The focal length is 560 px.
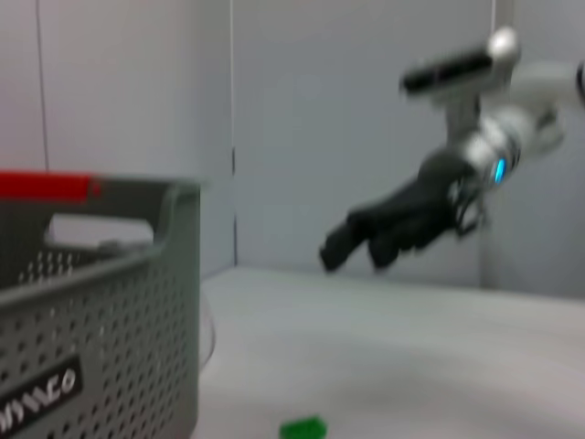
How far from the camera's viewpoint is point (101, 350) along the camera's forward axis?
0.982 ft

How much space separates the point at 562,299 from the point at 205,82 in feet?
2.01

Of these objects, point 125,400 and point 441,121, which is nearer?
point 125,400

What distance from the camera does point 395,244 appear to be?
0.40 m

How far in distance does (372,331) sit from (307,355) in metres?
0.10

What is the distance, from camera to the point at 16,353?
0.25 metres

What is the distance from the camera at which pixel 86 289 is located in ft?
0.92

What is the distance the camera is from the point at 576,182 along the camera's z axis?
782mm

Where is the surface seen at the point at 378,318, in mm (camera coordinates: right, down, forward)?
(113, 117, 682)

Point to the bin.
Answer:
[92,303]

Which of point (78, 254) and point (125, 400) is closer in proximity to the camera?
point (125, 400)

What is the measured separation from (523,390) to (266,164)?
1.793ft

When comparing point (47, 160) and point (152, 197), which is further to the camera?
point (47, 160)

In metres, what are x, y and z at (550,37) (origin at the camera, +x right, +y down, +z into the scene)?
(0.361, -0.254, 0.767)

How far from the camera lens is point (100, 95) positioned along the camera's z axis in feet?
2.11

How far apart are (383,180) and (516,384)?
16.52 inches

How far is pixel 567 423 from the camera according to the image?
0.43 m

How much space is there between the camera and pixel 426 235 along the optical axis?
40.9 centimetres
